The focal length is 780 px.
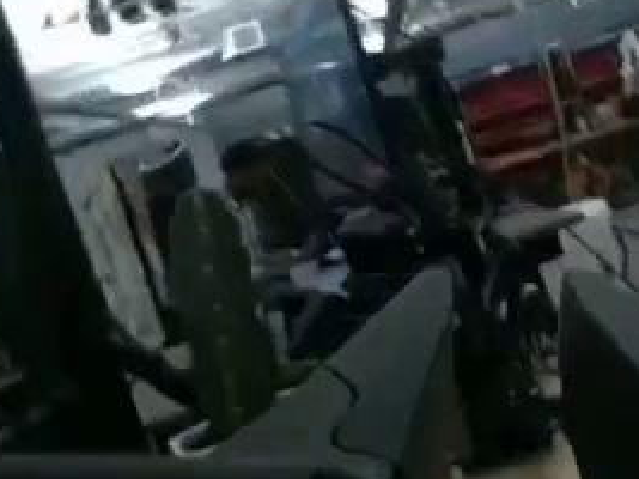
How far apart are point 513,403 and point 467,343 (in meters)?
0.08

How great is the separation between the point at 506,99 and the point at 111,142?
2230 mm

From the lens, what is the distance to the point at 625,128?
441.9cm

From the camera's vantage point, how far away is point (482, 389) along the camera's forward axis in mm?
802

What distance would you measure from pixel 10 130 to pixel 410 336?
76.5 centimetres

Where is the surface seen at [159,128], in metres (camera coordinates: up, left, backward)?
(0.619, 0.862, -4.371)

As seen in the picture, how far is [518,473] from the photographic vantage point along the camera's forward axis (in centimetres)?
73.6

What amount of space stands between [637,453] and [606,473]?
0.01m

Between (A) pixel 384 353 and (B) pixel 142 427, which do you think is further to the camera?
(B) pixel 142 427

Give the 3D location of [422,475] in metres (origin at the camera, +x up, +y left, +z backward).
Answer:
(-0.022, -0.010, -0.072)

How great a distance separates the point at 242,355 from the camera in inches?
27.10

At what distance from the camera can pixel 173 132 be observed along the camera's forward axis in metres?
4.38

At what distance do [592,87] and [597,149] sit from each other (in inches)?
14.83

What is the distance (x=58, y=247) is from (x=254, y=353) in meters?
0.23

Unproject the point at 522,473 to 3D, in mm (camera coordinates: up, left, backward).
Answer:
(-221, -194, -732)

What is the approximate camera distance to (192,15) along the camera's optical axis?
14.027 ft

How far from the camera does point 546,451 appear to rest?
750 millimetres

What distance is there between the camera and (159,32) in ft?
14.03

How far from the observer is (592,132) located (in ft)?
14.47
